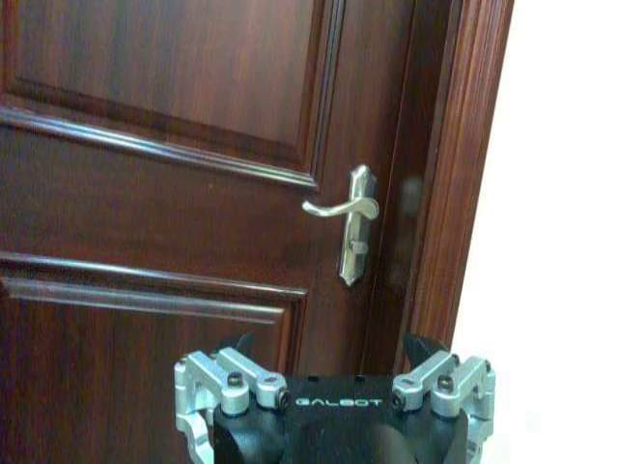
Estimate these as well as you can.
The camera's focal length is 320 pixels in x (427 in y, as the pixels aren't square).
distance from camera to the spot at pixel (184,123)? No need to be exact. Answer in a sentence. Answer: Relative to the camera, the spot at pixel (184,123) sits at a depth of 437 mm.
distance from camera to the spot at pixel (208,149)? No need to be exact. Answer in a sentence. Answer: Relative to the camera, the spot at pixel (208,149) sits at a depth of 448 mm.
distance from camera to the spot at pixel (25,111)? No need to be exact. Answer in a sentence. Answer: Relative to the camera, the spot at pixel (25,111) sits at a depth of 390 mm.
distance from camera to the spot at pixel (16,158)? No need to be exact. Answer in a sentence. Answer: Relative to the camera, the spot at pixel (16,158) sits at a depth of 393 mm.
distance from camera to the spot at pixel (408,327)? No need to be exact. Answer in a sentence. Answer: Relative to the camera, the spot at pixel (408,327) sits at a depth of 447 mm.
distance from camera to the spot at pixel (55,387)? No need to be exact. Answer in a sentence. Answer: Relative to the camera, the spot at pixel (55,387) sits at a depth of 438 mm.
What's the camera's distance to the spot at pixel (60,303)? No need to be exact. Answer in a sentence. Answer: Relative to the camera, the spot at pixel (60,303) sits at a depth of 425 mm.
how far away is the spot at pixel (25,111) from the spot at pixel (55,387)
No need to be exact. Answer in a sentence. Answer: The spot at pixel (55,387) and the spot at pixel (25,111) sit about 279 mm from each other.
